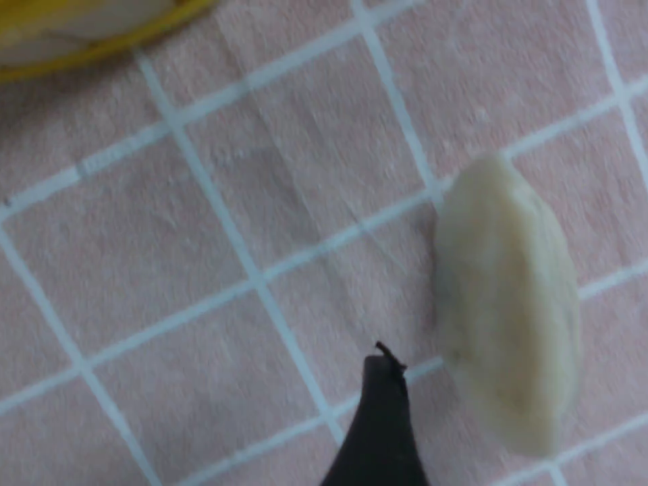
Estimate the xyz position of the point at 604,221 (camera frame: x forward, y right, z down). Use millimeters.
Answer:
(162, 74, -6)

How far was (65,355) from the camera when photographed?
154mm

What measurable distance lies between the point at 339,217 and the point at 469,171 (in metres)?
0.035

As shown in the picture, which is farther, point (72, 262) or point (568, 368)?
point (568, 368)

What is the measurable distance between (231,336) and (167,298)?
1.9 cm

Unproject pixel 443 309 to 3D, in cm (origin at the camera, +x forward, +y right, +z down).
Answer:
(16.2, 3.2, 1.8)

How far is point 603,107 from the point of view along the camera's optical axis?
15.6 centimetres

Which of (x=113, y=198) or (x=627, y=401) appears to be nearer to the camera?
(x=113, y=198)

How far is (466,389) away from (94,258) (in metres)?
0.104

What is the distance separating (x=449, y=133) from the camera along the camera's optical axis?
15.3cm

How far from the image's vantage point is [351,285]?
6.22 inches

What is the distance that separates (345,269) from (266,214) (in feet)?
0.081

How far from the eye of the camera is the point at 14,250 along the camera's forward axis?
0.481 ft

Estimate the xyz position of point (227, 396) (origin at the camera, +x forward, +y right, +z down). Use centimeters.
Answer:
(16.1, -2.6, 4.1)

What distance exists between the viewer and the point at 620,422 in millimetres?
175

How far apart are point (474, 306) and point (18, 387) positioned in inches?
4.70

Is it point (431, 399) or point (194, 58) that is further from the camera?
point (431, 399)

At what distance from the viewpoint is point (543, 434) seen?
17.4cm

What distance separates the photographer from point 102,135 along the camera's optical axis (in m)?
0.143

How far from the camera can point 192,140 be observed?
0.146m

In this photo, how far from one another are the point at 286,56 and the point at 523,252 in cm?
7.9
